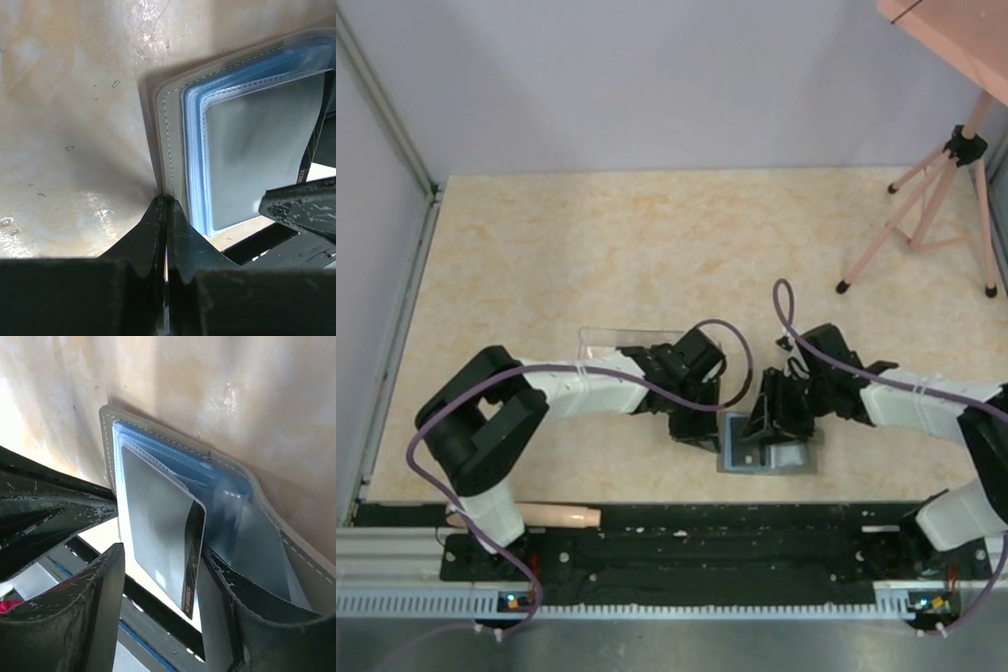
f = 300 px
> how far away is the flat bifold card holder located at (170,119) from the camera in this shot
119mm
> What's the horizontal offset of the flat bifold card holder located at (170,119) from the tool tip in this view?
Right by 2mm
